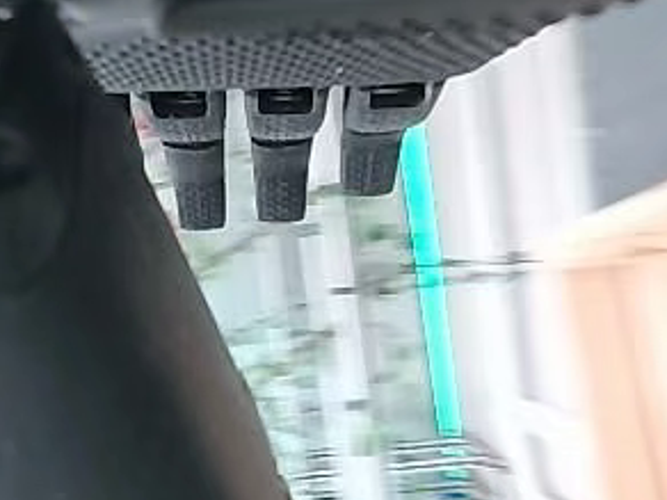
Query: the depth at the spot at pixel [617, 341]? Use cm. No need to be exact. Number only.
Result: 56
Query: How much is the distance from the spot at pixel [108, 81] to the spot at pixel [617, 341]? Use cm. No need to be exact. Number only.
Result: 54
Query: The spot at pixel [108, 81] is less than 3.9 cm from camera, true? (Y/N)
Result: N
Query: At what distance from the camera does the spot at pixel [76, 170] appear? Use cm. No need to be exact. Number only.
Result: 6
